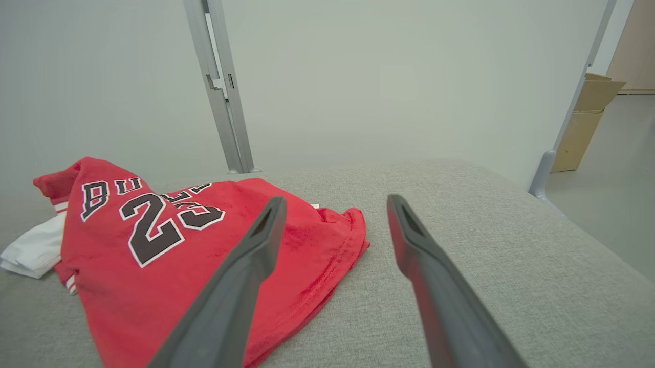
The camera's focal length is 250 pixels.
(1) Please report the distance between the lens and the spot at column 95, row 29.
Solution: The camera is 54.1 centimeters from the spot at column 95, row 29.
(2) Please report the distance between the lens and the spot at column 510, row 30.
Solution: The camera is 61.7 centimeters from the spot at column 510, row 30.
(3) Please report the distance between the lens and the spot at column 540, row 92.
Solution: The camera is 70.1 centimeters from the spot at column 540, row 92.
(4) Please report the distance between the lens and the spot at column 356, row 311.
Solution: The camera is 20.5 centimeters from the spot at column 356, row 311.
(5) Please report the distance between the lens and the spot at column 125, row 119.
Solution: The camera is 64.3 centimeters from the spot at column 125, row 119.
(6) Please report the distance between the lens and the spot at column 185, row 283.
Solution: The camera is 21.4 centimeters from the spot at column 185, row 283.
(7) the depth at the spot at column 183, row 255?
Solution: About 23.3 centimeters from the camera.
